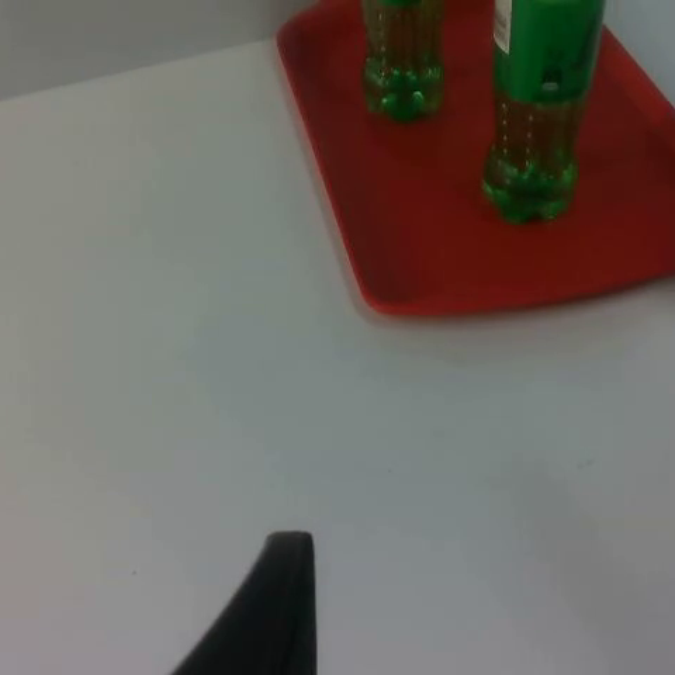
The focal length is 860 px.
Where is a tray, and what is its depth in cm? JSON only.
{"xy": [658, 210], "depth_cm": 57.1}
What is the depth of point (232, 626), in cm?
8.8
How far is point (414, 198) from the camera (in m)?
0.596
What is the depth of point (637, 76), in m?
0.653
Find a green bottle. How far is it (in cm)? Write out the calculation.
Location: (546, 38)
Edges: (495, 106), (581, 112)
Size in the image = √((581 − 495)² + (112 − 106)²) = 86 px
Actual size ≈ 5.0 cm
Distance from the camera = focal length × actual size / size in the image = 860 × 5.0 / 86 = 50.0 cm
